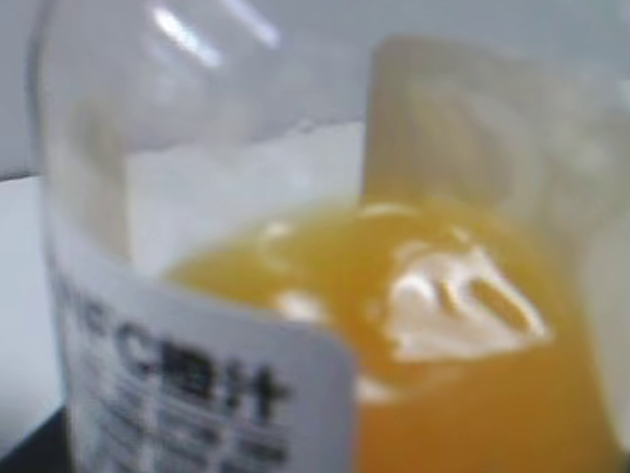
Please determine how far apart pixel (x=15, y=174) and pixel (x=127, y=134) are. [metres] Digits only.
0.117
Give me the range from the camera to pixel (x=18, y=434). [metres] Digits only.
0.310
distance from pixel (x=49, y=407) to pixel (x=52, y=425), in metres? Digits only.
0.235
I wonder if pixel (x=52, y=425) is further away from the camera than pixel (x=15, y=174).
Nope
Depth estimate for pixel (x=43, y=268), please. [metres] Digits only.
0.384
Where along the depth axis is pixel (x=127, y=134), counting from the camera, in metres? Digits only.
0.343
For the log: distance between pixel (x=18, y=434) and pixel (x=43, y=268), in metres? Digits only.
0.094
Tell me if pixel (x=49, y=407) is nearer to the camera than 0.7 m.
Yep
